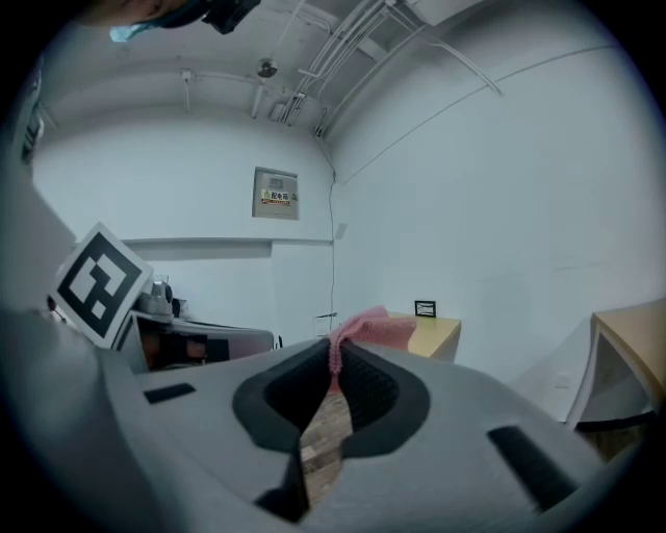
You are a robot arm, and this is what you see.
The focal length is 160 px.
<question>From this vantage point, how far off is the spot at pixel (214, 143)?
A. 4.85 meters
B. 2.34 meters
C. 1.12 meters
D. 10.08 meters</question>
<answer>C</answer>
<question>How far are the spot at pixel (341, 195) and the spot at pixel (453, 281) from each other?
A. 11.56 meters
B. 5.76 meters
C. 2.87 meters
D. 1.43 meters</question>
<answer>D</answer>
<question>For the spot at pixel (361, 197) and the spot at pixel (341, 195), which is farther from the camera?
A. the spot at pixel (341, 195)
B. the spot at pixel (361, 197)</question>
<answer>A</answer>
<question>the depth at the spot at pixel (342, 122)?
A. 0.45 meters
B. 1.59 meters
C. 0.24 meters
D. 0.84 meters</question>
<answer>B</answer>
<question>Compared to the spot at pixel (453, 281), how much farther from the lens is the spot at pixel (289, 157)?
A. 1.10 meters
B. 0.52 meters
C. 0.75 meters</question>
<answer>C</answer>
